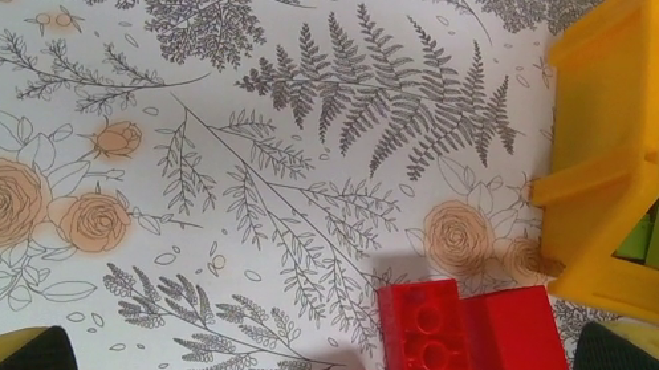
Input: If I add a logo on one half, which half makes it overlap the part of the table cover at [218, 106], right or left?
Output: Left
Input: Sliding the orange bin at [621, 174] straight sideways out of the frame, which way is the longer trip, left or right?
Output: Left
